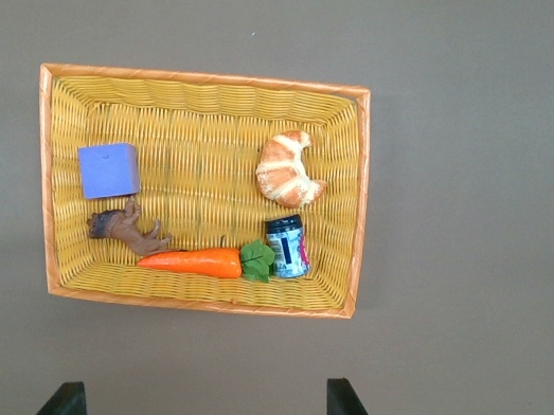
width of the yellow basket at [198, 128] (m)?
0.393m
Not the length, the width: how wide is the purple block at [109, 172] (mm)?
67mm
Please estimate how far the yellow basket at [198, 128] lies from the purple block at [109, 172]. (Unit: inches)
5.2in
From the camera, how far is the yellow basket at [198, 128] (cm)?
54.8cm
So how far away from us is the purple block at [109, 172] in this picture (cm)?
49.7cm
